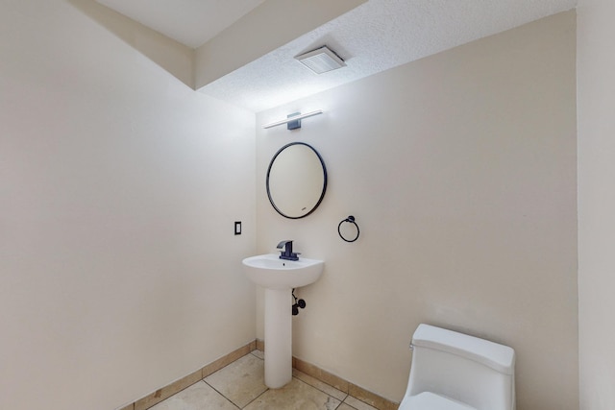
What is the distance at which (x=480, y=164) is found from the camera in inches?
55.8

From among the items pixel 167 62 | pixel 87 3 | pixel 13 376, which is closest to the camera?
pixel 13 376

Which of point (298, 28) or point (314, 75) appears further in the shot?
point (314, 75)

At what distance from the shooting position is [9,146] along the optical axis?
128 cm

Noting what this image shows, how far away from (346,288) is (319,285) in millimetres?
233

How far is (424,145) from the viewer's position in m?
1.59

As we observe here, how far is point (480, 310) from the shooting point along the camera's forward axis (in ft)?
4.62

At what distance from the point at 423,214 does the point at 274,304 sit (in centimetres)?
122

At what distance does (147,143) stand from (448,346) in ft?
7.03

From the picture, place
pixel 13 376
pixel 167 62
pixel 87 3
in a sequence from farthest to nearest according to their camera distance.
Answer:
pixel 167 62 > pixel 87 3 > pixel 13 376

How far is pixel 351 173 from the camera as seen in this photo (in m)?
1.88

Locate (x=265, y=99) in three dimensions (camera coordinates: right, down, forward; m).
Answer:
(-0.35, -0.89, 2.22)

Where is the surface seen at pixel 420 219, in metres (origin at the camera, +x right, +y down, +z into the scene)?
(0.68, 0.09, 1.60)

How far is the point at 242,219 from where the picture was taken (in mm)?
2412

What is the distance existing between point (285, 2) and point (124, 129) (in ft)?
4.08

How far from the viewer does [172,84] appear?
75.6 inches

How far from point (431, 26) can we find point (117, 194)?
2.01 metres

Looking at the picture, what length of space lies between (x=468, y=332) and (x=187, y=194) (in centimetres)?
202

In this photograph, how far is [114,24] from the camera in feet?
5.37

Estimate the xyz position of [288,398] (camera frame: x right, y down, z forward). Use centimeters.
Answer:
(-13, 134, 183)

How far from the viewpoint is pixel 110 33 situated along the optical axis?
1.62m
